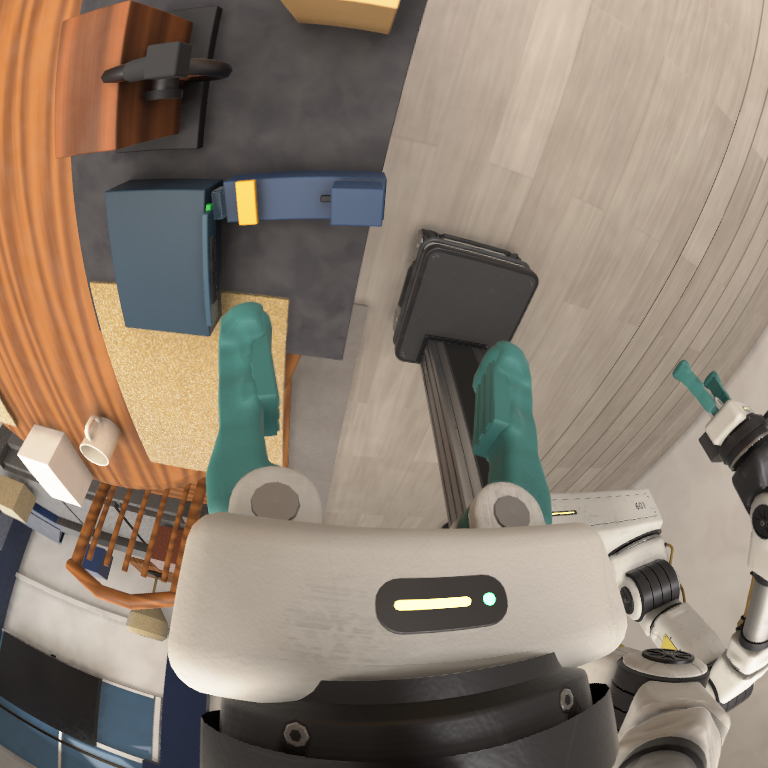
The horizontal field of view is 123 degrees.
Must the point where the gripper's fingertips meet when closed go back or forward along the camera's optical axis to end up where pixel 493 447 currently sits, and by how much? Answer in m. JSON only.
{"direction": "back", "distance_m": 0.023}

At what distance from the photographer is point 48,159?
0.904 feet

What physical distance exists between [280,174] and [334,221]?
0.321ft

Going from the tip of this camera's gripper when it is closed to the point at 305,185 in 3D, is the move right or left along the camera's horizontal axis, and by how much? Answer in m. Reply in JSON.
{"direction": "left", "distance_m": 0.082}

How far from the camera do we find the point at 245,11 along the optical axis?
213 millimetres

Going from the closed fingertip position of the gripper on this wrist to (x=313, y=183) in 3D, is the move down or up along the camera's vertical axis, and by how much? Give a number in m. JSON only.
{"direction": "up", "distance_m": 0.199}

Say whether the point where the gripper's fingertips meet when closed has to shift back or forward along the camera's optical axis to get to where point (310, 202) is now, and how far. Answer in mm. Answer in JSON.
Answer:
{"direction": "forward", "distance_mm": 225}

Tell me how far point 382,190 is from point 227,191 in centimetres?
17.4

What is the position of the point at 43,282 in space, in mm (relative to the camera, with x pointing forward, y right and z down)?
(404, -595, -177)

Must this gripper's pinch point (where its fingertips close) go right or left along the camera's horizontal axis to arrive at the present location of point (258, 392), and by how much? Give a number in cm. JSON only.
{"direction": "left", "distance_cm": 2.9}

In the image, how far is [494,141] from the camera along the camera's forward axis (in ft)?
3.143

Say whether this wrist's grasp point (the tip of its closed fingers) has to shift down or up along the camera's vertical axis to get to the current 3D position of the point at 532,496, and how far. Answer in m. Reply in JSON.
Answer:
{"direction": "down", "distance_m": 0.040}

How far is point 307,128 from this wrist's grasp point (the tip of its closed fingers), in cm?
35.1

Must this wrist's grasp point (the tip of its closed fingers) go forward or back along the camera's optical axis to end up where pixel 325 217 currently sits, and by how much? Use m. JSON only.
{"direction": "forward", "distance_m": 0.239}

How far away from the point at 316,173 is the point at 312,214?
0.048 m

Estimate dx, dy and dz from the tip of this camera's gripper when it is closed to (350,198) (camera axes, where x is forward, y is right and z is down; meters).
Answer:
(0.190, -0.031, -0.166)

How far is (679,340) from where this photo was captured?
1561 millimetres

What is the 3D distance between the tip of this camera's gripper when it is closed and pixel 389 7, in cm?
29.0

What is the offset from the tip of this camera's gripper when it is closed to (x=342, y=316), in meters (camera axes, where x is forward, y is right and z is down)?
(0.381, -0.058, -0.083)

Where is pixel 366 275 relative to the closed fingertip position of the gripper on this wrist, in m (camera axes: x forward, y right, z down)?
(1.176, -0.064, -0.393)
